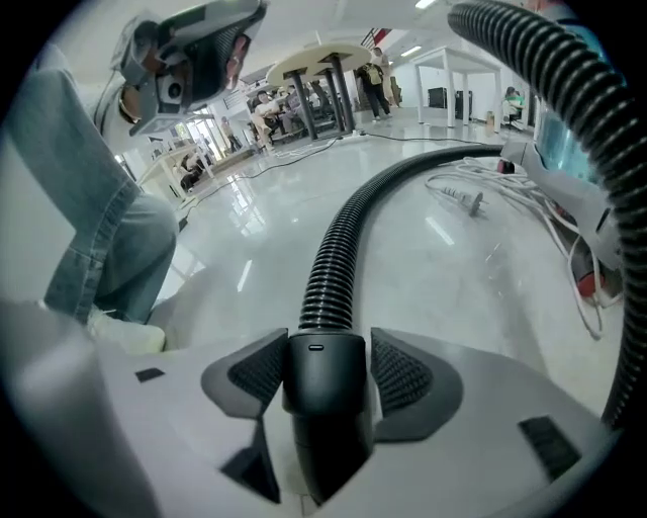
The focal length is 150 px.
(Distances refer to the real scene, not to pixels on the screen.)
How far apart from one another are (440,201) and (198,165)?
5.936 m

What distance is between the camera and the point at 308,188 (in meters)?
0.403

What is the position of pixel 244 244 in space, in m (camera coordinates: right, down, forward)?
(-0.168, -0.022, 0.292)

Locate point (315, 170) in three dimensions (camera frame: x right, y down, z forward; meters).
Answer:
(-0.037, -0.305, 0.513)

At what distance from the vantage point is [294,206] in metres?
0.346

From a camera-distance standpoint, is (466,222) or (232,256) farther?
(232,256)

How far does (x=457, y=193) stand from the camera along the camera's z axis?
22.5 centimetres

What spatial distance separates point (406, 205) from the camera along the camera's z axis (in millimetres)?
239

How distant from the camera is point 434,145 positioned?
1.656 ft

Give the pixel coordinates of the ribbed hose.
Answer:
[338, 243]

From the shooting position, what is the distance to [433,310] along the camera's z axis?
12.4 centimetres

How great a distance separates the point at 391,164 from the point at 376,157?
10.4 centimetres

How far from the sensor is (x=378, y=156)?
483 millimetres

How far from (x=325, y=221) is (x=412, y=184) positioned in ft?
0.683

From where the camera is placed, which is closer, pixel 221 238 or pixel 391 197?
pixel 391 197

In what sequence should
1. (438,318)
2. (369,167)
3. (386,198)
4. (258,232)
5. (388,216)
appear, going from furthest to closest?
(369,167) > (258,232) > (386,198) > (388,216) > (438,318)

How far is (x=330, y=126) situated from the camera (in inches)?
119.40

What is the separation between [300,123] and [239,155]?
78.46 inches
